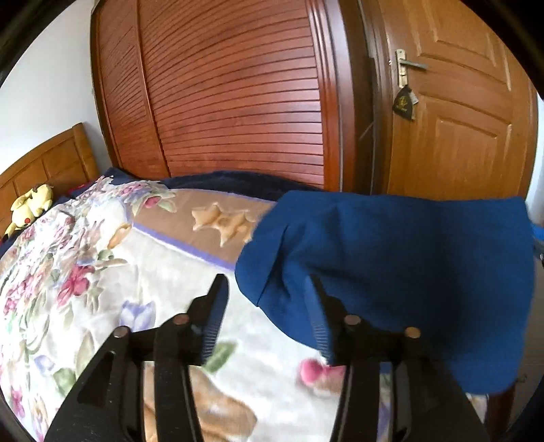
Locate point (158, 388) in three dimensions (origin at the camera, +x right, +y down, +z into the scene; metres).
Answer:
(-0.032, 0.048, 0.043)

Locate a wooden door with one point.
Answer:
(459, 119)

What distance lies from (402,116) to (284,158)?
1.882 ft

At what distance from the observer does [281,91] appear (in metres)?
0.369

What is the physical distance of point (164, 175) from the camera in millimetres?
789

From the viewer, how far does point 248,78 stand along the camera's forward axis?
38.0 centimetres

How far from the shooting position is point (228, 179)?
1.613 ft

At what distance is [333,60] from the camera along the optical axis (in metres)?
0.273

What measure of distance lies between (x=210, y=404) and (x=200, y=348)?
0.562 ft

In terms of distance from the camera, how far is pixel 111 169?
1030mm

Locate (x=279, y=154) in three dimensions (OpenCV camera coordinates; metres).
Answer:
(0.030, -0.170, 0.460)

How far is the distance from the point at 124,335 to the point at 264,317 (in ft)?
0.629

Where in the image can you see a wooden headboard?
[44, 163]

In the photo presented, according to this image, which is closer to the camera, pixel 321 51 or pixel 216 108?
pixel 321 51

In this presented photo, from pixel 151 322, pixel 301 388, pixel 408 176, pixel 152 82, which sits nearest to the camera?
pixel 301 388

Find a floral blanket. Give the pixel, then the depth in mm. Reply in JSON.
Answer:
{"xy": [102, 289], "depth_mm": 302}

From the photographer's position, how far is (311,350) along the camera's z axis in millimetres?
192

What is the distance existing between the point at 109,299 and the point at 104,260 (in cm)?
13.5

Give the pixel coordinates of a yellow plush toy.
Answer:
(31, 204)

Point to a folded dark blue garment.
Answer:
(391, 272)

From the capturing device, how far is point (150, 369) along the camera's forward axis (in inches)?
7.38

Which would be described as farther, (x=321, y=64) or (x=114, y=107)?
(x=114, y=107)
